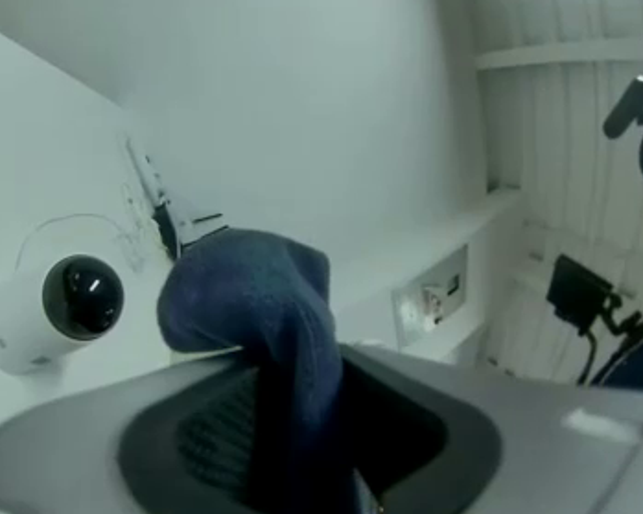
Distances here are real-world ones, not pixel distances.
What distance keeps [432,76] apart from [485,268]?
4.009 feet

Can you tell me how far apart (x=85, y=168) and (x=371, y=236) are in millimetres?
1237

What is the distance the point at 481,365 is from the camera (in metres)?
2.837

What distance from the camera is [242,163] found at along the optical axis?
1.022 meters

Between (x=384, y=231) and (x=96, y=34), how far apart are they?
1537mm

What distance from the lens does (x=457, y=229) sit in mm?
1555

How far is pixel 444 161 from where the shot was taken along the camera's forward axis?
4.830 ft

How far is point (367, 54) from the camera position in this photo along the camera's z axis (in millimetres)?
1053

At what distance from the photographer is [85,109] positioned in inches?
16.79

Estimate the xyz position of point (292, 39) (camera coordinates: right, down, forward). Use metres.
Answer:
(-0.102, -0.869, 0.900)

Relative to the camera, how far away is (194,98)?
849 mm

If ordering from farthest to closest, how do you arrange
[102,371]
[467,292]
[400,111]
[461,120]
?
[467,292] > [461,120] > [400,111] > [102,371]

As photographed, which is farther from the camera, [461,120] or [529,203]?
[529,203]

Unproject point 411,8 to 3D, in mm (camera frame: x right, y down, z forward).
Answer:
(500, -1229, 1046)

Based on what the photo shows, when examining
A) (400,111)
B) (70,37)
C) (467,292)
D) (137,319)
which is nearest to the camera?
(137,319)

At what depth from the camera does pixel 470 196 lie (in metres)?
1.673

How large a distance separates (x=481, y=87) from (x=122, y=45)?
2.041 m

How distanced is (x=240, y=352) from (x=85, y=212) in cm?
44.0

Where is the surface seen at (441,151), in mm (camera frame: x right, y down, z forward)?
(683, -568, 1435)

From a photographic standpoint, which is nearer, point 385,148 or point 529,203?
point 385,148

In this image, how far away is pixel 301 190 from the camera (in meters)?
1.169

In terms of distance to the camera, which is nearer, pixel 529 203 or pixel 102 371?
pixel 102 371

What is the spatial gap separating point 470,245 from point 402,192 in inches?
21.65
